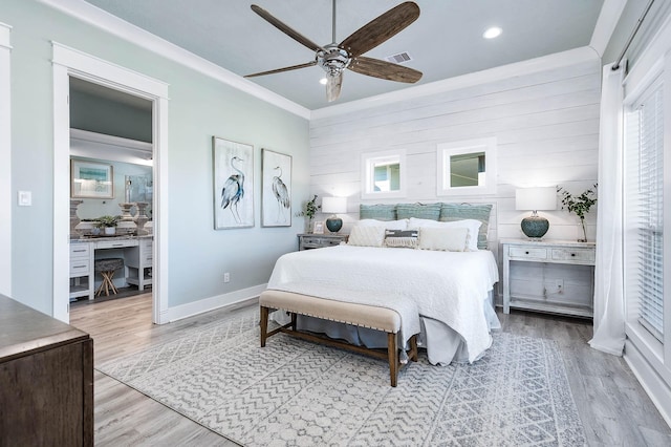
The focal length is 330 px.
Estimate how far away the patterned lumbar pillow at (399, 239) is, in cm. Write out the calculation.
Opposite edges: (384, 237), (417, 239)
Real size ≈ 39.0 cm
Apparent size = √((417 − 384)² + (239 − 237)²) = 33 px
Depth = focal length × real size / apparent size = 330 × 39.0 / 33 = 390.0 cm
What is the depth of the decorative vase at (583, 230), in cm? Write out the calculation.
Opposite edges: (583, 218), (584, 242)
Real size ≈ 26.6 cm
Apparent size = √((584 − 583)² + (242 − 218)²) = 24 px
Depth = focal length × real size / apparent size = 330 × 26.6 / 24 = 365.8 cm
